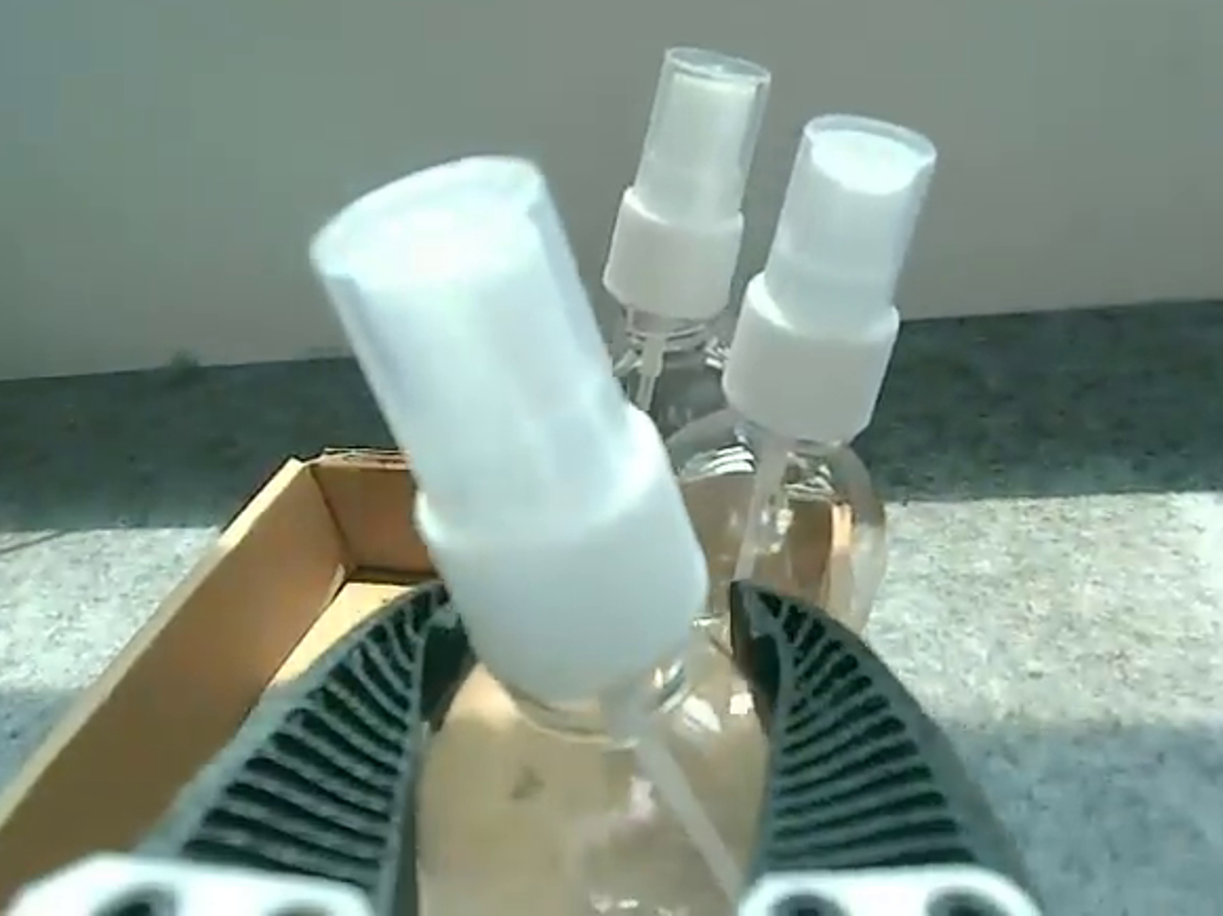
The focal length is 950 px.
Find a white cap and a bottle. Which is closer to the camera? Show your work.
White cap: pixel (817, 325), depth ~ 12.9 cm
Bottle: pixel (676, 226), depth ~ 15.9 cm
Depths: 12.9 < 15.9
Closer to the camera: white cap
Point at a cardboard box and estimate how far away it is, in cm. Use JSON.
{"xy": [323, 546], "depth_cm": 26.7}
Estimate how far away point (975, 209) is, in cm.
33.0
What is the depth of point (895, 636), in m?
0.235
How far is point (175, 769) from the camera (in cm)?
21.6
